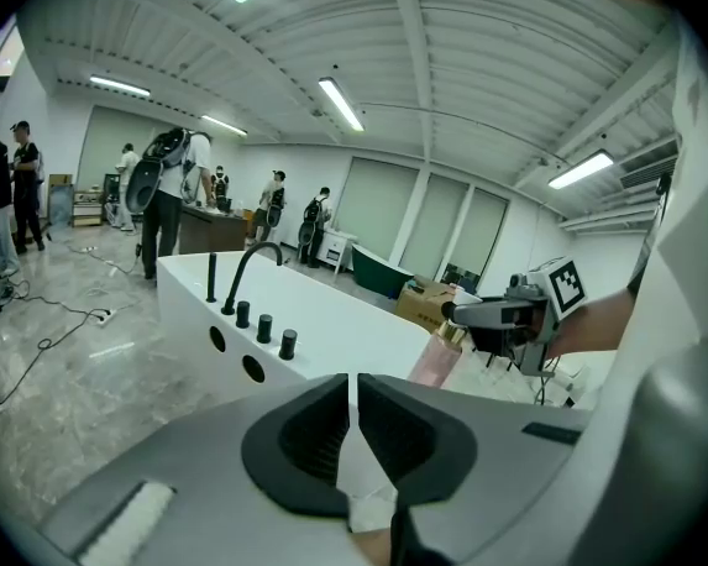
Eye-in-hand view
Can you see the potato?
No.
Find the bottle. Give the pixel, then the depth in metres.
(x=434, y=362), 0.23 m
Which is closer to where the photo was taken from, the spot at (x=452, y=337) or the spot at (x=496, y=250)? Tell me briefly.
The closer one is the spot at (x=452, y=337).
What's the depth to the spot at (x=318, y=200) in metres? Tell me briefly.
3.31 m, roughly.
